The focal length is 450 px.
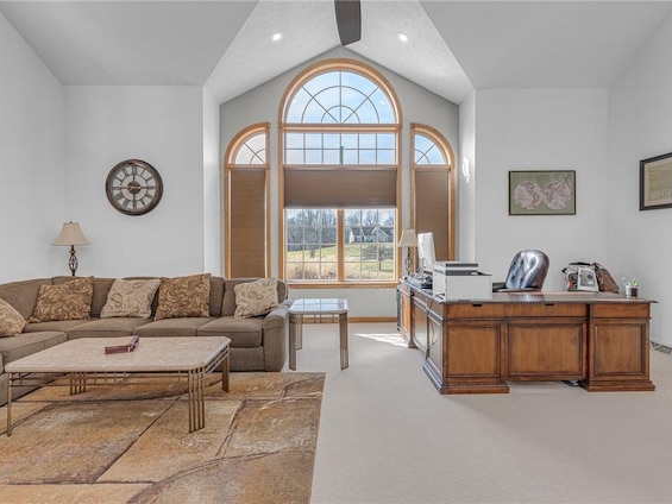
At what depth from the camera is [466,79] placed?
5.91 m

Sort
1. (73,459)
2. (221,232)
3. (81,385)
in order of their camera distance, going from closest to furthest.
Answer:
(73,459)
(81,385)
(221,232)

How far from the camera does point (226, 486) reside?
226cm

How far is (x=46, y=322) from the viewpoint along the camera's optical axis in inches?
176

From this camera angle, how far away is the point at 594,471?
240 centimetres

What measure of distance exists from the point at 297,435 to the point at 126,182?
4498 millimetres

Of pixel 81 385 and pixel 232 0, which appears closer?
pixel 81 385

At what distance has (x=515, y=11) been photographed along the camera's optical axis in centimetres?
489

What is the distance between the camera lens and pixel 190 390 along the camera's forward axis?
2921 millimetres

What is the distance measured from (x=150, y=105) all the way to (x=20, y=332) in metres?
3.29

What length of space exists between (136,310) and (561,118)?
229 inches

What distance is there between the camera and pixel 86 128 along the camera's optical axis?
597 centimetres

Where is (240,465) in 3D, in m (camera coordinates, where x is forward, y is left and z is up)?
(2.49, 0.52, -1.17)

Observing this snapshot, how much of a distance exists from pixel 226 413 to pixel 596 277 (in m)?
4.61

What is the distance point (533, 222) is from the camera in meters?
6.10

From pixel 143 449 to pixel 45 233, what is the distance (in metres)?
4.00

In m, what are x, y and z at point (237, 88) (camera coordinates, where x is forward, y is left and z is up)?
(6.51, 1.41, 2.34)

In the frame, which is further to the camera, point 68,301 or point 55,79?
point 55,79

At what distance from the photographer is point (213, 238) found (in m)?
6.45

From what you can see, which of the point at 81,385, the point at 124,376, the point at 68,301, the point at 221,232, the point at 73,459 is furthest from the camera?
the point at 221,232

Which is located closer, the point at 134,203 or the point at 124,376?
the point at 124,376

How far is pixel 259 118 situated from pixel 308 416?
4895 mm

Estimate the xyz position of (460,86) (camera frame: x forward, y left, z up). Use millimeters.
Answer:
(6195, -1712, 2274)
